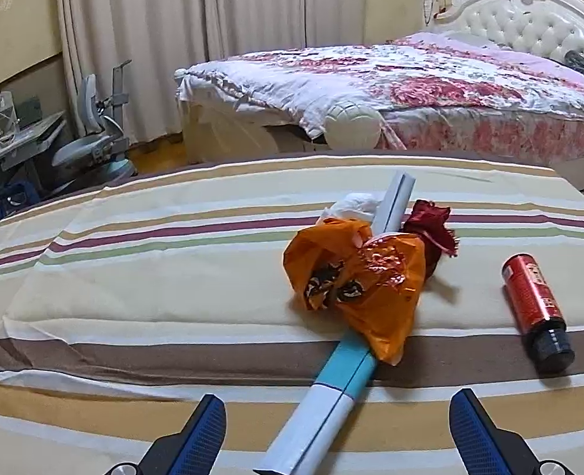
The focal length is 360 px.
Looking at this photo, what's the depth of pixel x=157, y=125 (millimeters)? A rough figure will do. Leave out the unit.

2629

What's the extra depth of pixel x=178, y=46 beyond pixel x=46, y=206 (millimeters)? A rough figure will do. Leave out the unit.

1968

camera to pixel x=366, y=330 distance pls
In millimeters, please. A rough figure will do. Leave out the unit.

158

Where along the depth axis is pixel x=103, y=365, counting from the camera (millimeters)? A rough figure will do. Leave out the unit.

173

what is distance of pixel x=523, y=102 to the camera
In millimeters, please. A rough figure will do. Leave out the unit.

781

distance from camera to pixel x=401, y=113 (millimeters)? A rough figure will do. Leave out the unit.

628

